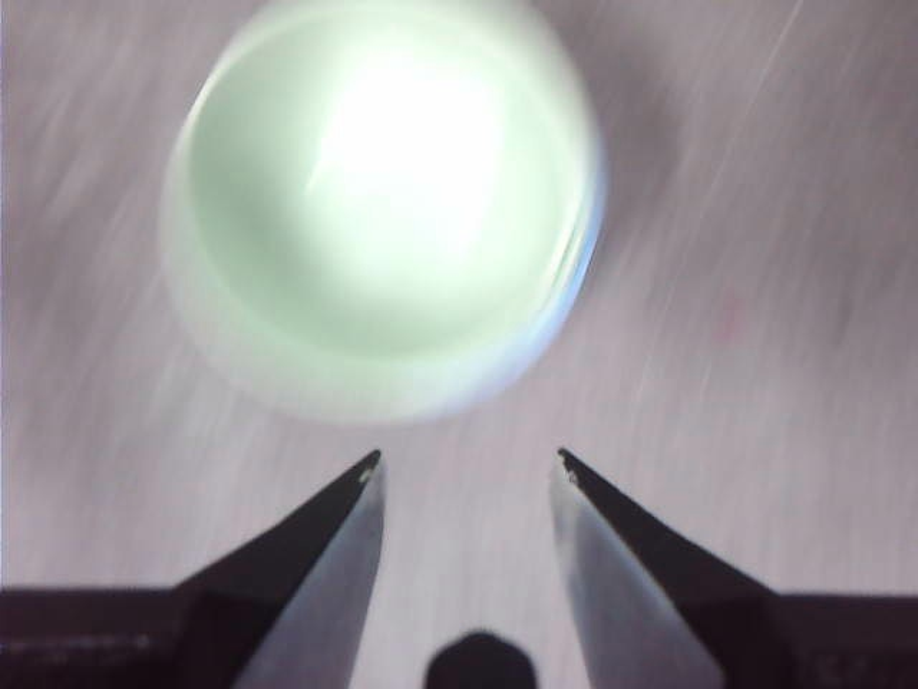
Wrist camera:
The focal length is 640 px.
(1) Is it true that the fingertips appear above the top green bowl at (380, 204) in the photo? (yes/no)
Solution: No.
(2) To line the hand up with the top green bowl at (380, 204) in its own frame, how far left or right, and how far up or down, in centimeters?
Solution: Left 3.6 centimetres, up 3.1 centimetres.
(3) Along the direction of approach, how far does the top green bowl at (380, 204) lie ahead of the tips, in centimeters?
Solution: 15.2 centimetres.
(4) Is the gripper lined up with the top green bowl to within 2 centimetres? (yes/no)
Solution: No.
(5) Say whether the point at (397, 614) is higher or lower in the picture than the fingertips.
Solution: Lower.
